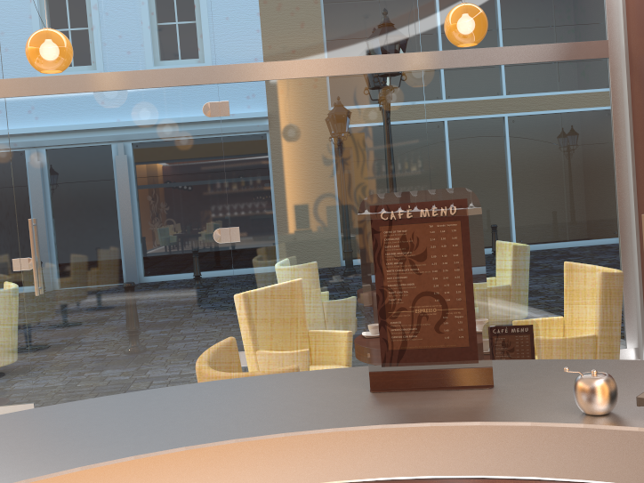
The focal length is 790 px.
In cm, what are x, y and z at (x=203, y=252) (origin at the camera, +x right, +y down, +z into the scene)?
(-94, 8, 629)

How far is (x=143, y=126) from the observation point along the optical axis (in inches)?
245

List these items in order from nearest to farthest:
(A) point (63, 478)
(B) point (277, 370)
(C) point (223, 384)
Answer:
(A) point (63, 478) < (C) point (223, 384) < (B) point (277, 370)

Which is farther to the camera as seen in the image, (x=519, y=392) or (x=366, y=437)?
(x=519, y=392)

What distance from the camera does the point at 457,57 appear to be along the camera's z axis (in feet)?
20.7

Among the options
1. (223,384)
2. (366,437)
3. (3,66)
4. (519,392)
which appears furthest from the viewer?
(3,66)

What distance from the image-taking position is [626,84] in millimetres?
6324

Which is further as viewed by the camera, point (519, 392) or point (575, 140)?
point (575, 140)

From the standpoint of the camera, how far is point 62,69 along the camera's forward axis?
5241 millimetres

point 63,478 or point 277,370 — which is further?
point 277,370

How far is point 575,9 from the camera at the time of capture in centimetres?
636

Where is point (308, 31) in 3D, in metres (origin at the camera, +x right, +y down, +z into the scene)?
(-0.11, -1.67, 6.25)

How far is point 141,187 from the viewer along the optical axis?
6245 mm

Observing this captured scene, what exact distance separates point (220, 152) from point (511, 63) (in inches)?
96.4

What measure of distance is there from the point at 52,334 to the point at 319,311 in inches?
83.2

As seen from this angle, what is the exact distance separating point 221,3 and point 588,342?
384 cm

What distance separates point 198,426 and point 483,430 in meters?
0.53

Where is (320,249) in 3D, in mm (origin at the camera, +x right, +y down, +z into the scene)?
(-10, 64, 6340)

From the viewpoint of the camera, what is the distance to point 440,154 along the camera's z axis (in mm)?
6354

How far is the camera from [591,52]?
637cm

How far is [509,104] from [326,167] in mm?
1570

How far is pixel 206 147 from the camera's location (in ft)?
20.5

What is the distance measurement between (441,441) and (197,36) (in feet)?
17.5
